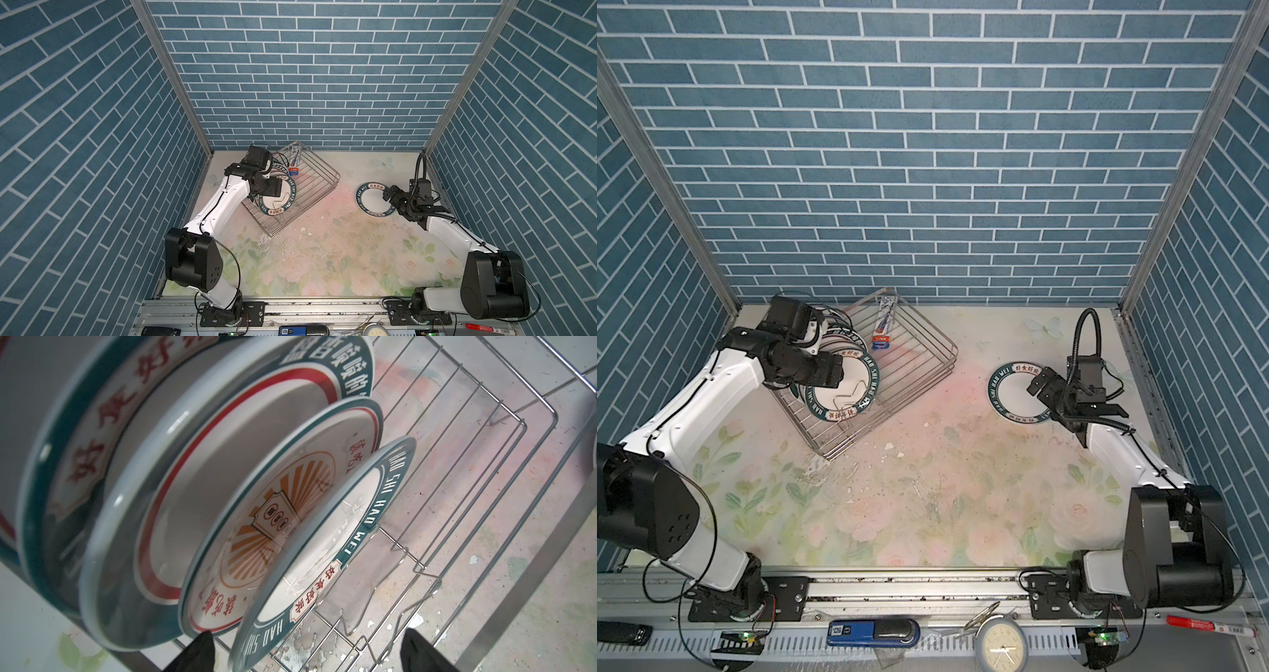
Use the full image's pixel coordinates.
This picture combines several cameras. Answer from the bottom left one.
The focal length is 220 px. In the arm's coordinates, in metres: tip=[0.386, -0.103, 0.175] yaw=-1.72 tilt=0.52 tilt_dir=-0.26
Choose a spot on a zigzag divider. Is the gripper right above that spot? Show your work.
Zigzag divider: pixel (419, 569)
Spot straight below the gripper: (297, 584)
Error right in the image ≈ 0.151 m
Error up in the image ≈ -0.006 m, after correcting for the viewing angle (in raw pixels, the point is above the landing spot)
Image right, in the arm's axes = (cos(yaw), sin(yaw)) = (cos(-1.72), sin(-1.72)) = (-0.149, -0.989)
Image up, in the arm's axes = (-sin(yaw), cos(yaw)) = (0.989, -0.149)
Move = error right · image right + error up · image up = 0.151 · (-0.149, -0.989) + (-0.006) · (0.989, -0.149) = (-0.028, -0.148) m
Goal = tip + move = (0.386, -0.103) + (-0.028, -0.148) = (0.358, -0.251) m
Length of the move = √((-0.028)² + (-0.148)²) = 0.151 m
Lined up (within 0.02 m)? 0.151 ≥ 0.02, so no
